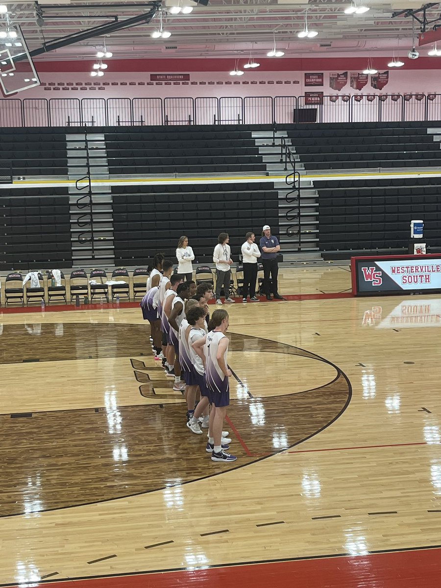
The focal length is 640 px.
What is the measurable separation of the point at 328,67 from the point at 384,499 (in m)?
23.0

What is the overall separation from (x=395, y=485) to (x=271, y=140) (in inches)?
704

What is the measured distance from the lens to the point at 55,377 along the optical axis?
8.44 meters

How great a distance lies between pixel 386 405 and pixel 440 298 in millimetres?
7177

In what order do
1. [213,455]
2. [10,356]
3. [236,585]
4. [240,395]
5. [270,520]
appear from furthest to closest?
[10,356] → [240,395] → [213,455] → [270,520] → [236,585]

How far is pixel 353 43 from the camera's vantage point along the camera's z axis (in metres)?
24.6

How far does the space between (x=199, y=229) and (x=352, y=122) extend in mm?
7135

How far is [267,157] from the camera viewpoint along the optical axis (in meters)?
21.1

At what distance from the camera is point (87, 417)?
270 inches

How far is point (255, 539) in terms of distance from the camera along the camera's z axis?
4328mm

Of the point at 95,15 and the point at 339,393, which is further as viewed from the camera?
the point at 95,15

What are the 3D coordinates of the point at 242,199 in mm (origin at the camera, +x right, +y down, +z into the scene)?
(696, -2962, 19906)

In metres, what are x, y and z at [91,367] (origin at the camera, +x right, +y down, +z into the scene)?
(-1.80, 1.03, 8.88)

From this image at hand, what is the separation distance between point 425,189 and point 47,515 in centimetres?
1856

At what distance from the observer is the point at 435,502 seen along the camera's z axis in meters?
4.77

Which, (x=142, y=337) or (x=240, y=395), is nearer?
(x=240, y=395)

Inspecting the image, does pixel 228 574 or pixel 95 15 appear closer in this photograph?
pixel 228 574

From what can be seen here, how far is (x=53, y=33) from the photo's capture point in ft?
67.5

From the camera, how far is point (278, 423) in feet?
21.6

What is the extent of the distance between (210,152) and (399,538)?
1772 cm

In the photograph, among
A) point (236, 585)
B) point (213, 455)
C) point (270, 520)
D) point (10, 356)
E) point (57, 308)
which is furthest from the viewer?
point (57, 308)

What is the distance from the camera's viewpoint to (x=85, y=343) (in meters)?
10.3

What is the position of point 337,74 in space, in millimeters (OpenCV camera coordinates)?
(4632, -8655, 25156)
